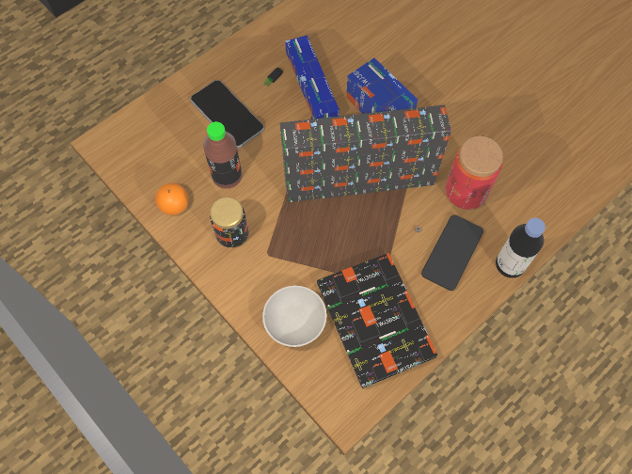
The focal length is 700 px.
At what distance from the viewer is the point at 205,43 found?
2.330m

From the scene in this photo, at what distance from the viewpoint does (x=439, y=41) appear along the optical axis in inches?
58.94

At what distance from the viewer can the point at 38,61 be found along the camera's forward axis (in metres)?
2.300

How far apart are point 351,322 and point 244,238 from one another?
249 millimetres

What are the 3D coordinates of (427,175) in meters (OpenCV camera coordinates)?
(0.210, -0.116, 1.314)

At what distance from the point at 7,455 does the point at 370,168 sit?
1228mm

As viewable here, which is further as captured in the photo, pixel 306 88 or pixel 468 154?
pixel 306 88

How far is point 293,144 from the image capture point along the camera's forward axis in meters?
1.167

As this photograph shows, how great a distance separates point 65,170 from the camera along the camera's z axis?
2139 mm

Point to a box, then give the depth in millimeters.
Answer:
[363,152], 1207 millimeters

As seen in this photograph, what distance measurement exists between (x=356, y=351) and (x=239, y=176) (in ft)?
1.318

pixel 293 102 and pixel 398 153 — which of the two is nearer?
pixel 398 153

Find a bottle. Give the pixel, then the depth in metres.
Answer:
(222, 156), 1.249 metres

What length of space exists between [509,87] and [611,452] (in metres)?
1.008

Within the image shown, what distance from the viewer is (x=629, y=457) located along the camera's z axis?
1792 mm

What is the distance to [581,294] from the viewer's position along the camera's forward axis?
1972 mm

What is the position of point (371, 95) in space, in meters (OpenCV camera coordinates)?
(0.106, -0.272, 1.349)

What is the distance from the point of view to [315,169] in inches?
48.78

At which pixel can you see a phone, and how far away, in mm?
(452, 252), 1291 mm
